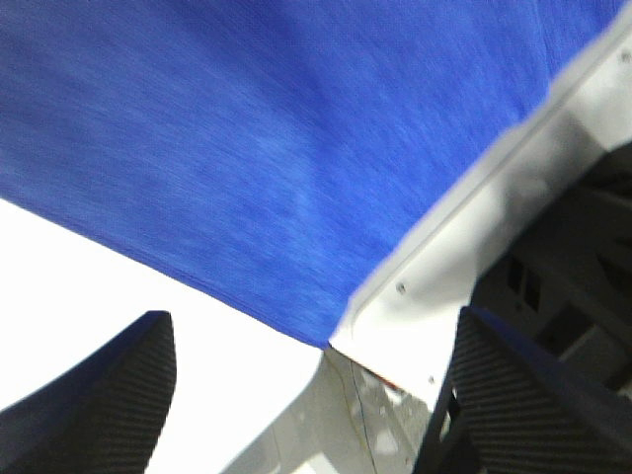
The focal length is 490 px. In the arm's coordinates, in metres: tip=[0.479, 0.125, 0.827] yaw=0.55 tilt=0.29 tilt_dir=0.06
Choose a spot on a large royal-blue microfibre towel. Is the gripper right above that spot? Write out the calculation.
Large royal-blue microfibre towel: at (247, 149)
Spot straight below the gripper: (253, 189)
Gap right in the picture: about -0.001 m
Gap up in the picture: about 0.017 m
Picture right, in the arm's axes = (cos(yaw), sin(yaw)) = (cos(0.55), sin(0.55)) = (0.853, 0.523)
Picture up, in the arm's axes = (-sin(yaw), cos(yaw)) = (-0.523, 0.853)
Move = gap right * picture right + gap up * picture up = -0.001 * (0.853, 0.523) + 0.017 * (-0.523, 0.853) = (-0.010, 0.014) m
Target = tip + move = (0.479, 0.125) + (-0.010, 0.014) = (0.469, 0.139) m
Length of the move = sqrt((-0.010)^2 + 0.014^2) = 0.017 m
Lined up (within 0.02 m)? 0.017 < 0.02, so yes
